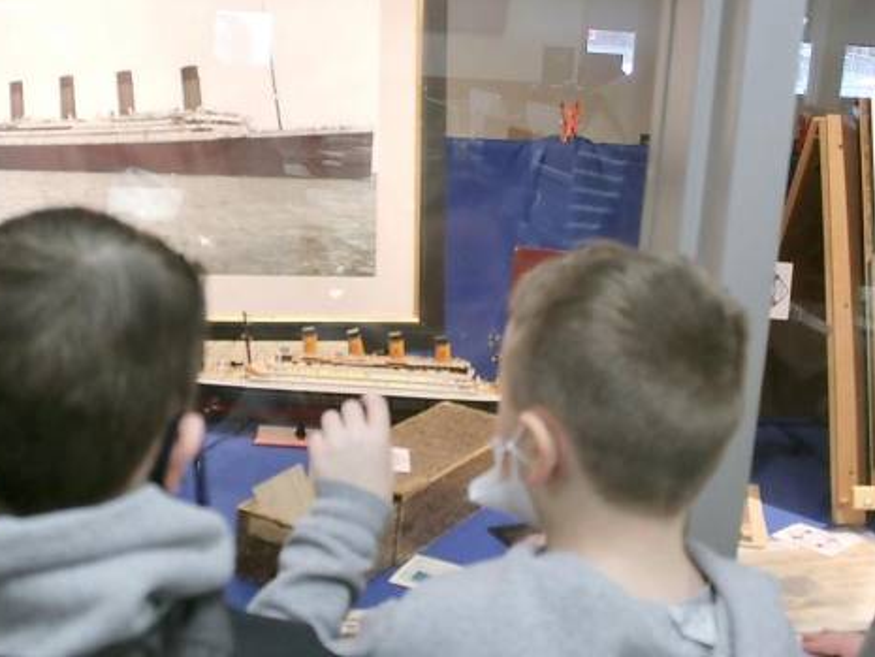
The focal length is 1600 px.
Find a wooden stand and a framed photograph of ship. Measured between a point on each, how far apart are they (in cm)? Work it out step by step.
Wooden stand: at (834, 292), depth ~ 196.2 cm
Framed photograph of ship: at (145, 91), depth ~ 203.5 cm
Difference across the image ~ 88.8 cm
Depth difference = 203.5 - 196.2 = 7.3 cm
Total distance = sqrt(difference across the image**2 + depth difference**2) = sqrt(88.8**2 + 7.3**2) = 89.1 cm
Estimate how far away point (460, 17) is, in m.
2.125
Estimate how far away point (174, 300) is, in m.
1.346
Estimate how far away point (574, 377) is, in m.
1.413
